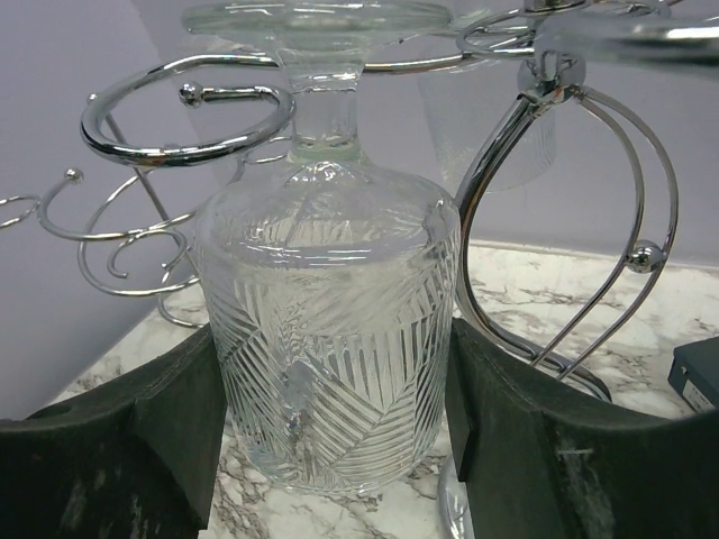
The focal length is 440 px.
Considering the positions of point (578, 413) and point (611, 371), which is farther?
point (611, 371)

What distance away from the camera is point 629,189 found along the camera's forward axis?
47.1cm

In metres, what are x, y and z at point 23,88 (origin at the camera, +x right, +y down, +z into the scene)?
(-0.401, -0.218, 0.513)

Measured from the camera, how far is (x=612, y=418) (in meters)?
0.066

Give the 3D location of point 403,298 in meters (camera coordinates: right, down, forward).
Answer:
(0.009, 0.005, 0.093)

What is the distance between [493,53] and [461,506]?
30.0 centimetres

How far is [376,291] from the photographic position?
89 millimetres

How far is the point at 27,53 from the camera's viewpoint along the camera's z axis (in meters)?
0.514

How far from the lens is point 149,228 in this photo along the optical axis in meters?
0.280

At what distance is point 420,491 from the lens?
0.348 metres

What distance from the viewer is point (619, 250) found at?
0.518 metres

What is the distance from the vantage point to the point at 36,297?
55.1cm

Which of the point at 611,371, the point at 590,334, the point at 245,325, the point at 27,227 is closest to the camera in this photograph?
the point at 245,325

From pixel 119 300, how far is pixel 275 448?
2.075ft

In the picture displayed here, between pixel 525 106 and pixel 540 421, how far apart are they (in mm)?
107

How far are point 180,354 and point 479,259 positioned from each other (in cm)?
49.1

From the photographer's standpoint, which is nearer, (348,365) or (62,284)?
(348,365)
